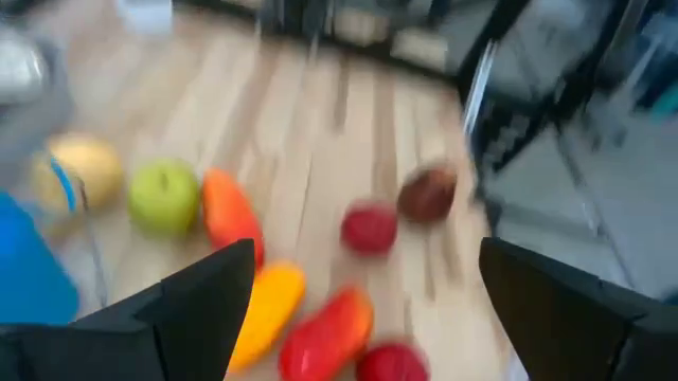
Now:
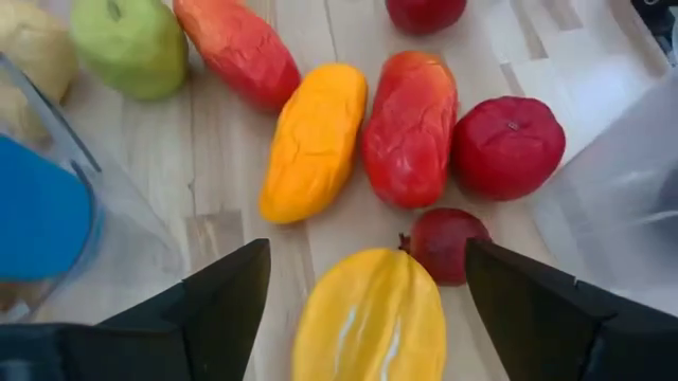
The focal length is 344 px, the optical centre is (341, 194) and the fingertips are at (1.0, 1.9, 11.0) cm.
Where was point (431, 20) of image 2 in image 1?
[367, 248]
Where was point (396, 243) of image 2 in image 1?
out of view
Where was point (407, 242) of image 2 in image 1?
out of view
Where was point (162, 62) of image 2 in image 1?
[177, 223]
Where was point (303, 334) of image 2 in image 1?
out of view
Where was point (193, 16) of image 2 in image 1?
[212, 201]
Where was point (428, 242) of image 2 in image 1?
out of view
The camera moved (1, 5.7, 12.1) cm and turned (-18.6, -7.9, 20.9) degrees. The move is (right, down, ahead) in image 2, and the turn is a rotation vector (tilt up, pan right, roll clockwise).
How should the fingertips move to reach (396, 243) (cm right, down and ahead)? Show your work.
Same point in image 1: out of view, so can't triangulate
Depth by eye ~ 23.7 cm
Right of the camera = (x - centre x) * depth / focal length = (396 - 341) * 23.7 / 344 = 3.8 cm
Down from the camera = (y - centre y) * depth / focal length = (243 - 194) * 23.7 / 344 = 3.4 cm
Offset = (right, down, depth) - fingertips = (3.8, 3.4, 23.7) - (1.0, 1.9, 11.0) = (2.8, 1.5, 12.7) cm
If I closed now, would that point be between the fingertips? no
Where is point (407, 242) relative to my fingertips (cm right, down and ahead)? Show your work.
Same point in image 1: out of view, so can't triangulate
Depth by eye ~ 22.5 cm
Right of the camera = (x - centre x) * depth / focal length = (407 - 341) * 22.5 / 344 = 4.3 cm
Down from the camera = (y - centre y) * depth / focal length = (242 - 194) * 22.5 / 344 = 3.1 cm
Offset = (right, down, depth) - fingertips = (4.3, 3.1, 22.5) - (1.0, 1.9, 11.0) = (3.3, 1.2, 11.5) cm
If I closed now, would that point be between the fingertips? no
